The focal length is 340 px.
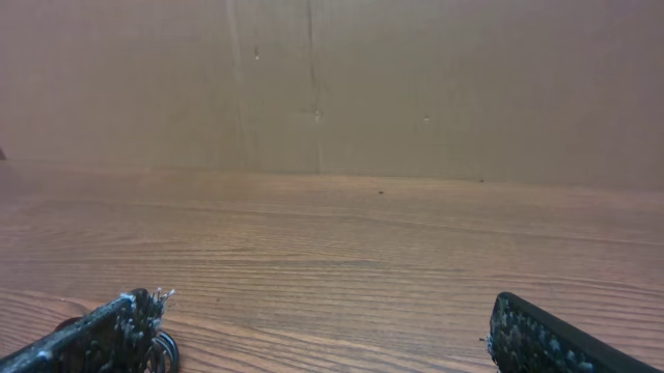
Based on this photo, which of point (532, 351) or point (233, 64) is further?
point (233, 64)

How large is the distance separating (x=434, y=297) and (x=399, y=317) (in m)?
0.046

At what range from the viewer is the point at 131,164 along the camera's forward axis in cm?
75.2

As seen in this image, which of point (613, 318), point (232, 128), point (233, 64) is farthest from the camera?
point (232, 128)

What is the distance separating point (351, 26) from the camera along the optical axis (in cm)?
53.7

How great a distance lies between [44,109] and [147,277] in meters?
0.611

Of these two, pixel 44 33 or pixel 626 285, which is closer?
pixel 626 285

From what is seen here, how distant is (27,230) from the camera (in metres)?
0.514

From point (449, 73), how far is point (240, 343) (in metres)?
0.481

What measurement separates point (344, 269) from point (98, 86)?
0.649m

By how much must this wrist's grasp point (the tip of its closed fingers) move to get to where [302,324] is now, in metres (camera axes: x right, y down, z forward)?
(-0.026, 0.101, 0.229)

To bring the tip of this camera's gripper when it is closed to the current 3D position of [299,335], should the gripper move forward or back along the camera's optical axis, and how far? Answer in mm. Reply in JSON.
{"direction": "forward", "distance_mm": 218}

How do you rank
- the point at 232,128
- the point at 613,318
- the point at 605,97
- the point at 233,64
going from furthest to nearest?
the point at 232,128, the point at 233,64, the point at 605,97, the point at 613,318

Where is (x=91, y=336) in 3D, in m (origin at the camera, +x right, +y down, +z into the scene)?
(-0.050, 0.032, 0.070)

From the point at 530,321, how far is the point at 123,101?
2.611 feet

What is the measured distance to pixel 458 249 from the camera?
420 mm

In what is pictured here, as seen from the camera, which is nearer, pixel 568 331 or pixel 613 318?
pixel 568 331

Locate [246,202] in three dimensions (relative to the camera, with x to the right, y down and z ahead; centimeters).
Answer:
(-13.8, 3.0, 56.4)

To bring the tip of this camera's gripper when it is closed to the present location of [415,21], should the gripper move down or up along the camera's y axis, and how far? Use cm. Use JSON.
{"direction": "up", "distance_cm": 28.6}

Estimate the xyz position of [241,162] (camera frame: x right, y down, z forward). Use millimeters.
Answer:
(-179, -46, 686)

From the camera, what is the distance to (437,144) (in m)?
0.585

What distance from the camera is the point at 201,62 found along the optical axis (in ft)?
2.024

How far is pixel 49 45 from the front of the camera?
0.673 metres

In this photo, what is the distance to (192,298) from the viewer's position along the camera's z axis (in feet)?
1.189

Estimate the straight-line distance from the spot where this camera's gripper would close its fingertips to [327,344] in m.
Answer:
0.234

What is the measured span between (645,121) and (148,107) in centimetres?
86.4

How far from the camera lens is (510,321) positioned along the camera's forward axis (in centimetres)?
8.4
